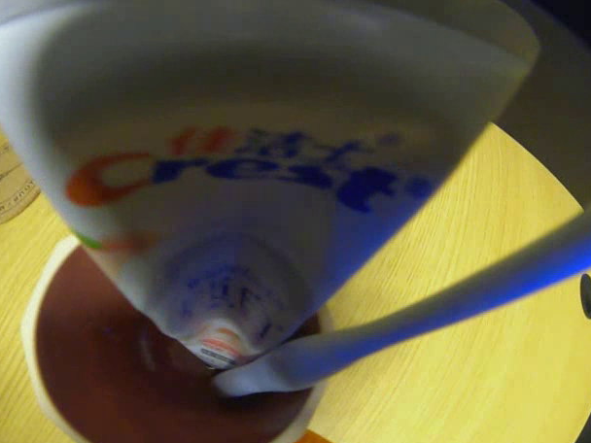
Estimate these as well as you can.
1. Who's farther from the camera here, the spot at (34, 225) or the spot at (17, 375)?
spot at (34, 225)
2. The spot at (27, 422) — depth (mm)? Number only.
88
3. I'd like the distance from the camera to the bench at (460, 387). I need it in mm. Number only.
148
